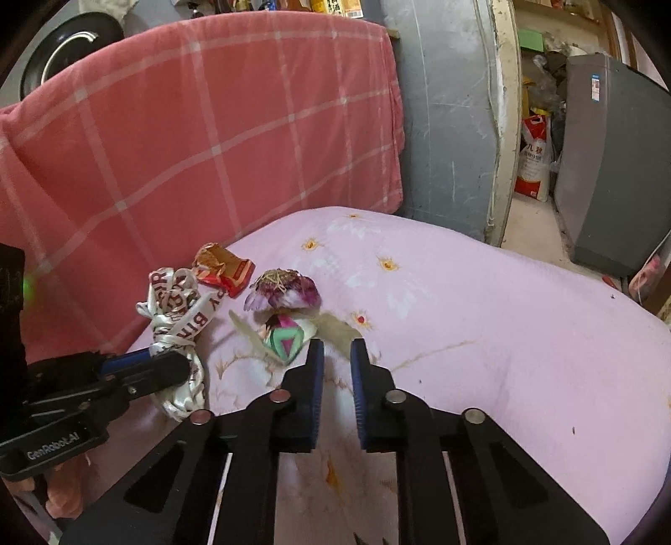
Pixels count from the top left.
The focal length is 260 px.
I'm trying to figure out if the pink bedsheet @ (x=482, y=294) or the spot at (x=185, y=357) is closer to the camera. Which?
the spot at (x=185, y=357)
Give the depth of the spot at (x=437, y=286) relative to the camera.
16.5 cm
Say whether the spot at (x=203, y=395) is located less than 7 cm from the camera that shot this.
nope
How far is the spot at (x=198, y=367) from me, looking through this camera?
13.5 cm
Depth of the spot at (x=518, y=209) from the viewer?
101.0 cm
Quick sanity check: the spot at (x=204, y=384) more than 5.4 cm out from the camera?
yep
